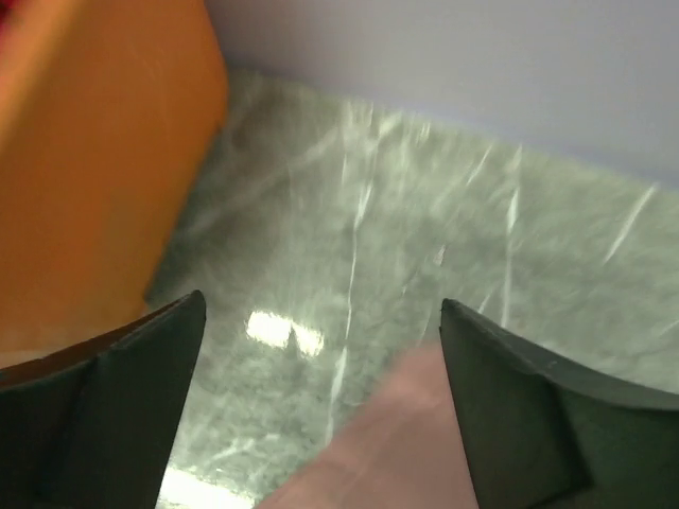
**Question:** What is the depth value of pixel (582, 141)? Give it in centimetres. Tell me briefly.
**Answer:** Around 26.7 cm.

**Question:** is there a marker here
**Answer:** Nope

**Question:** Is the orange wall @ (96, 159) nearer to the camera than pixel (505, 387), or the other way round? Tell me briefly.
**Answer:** Pixel (505, 387), by the look of it.

